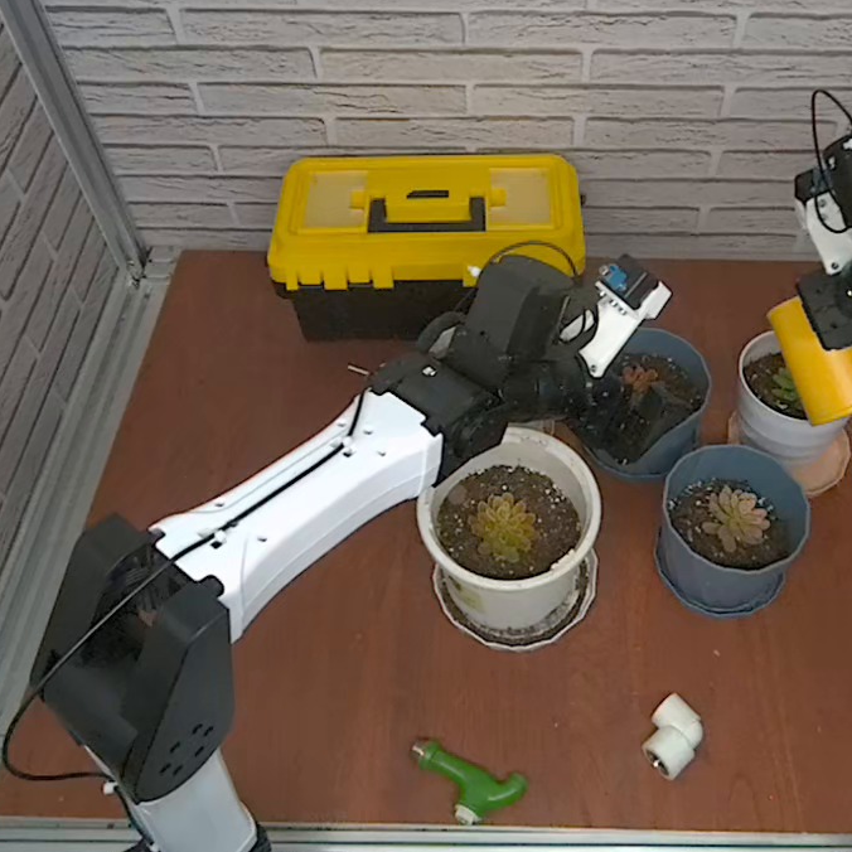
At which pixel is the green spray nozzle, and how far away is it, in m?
(480, 794), 0.802 m
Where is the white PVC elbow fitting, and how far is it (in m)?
(678, 730), 0.820 m
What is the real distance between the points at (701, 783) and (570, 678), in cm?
14.9
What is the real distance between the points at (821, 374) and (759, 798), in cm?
38.3
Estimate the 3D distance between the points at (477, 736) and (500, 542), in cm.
18.0
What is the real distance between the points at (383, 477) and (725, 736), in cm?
50.0
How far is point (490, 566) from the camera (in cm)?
84.9
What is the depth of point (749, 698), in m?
0.866
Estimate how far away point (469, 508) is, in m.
0.877
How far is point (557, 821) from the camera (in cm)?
80.3
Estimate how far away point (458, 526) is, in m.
0.870
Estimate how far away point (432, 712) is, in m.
0.853
